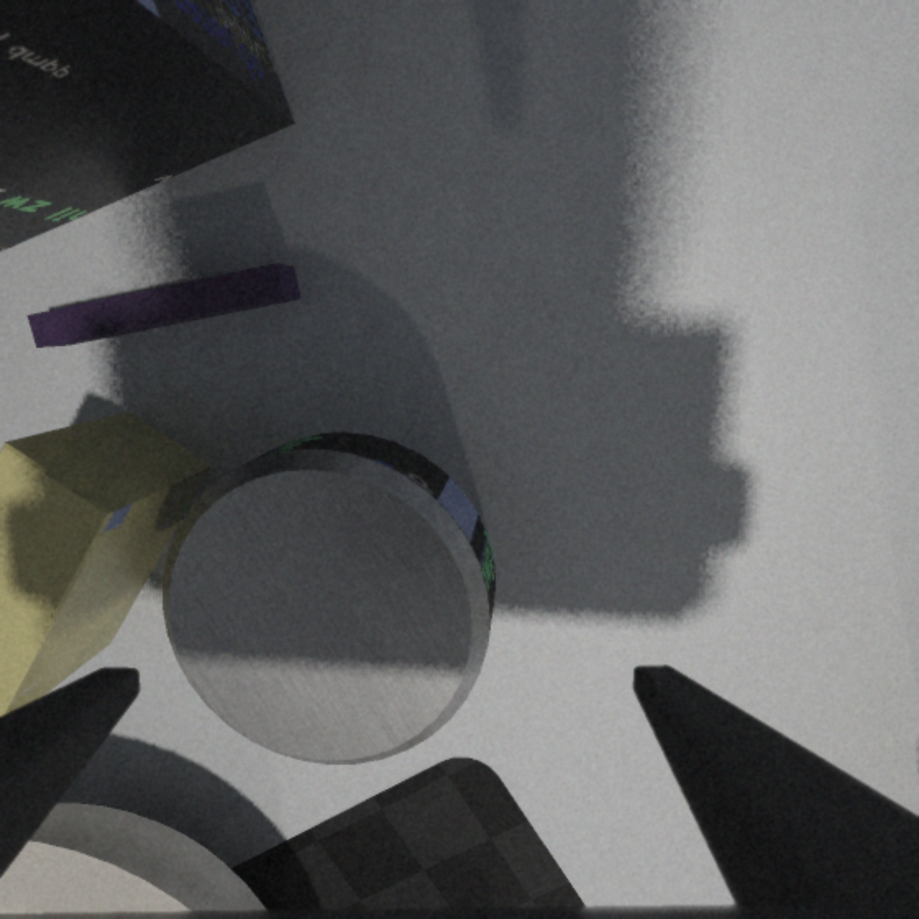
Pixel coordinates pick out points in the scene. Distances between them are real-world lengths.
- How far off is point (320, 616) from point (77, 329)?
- About 4 in
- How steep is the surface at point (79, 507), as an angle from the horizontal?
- About 1°
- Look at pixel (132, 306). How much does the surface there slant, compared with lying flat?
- About 0°
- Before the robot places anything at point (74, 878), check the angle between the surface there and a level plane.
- About 0°
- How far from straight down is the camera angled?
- About 13°
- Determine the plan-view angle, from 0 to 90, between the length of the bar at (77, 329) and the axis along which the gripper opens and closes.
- About 11°
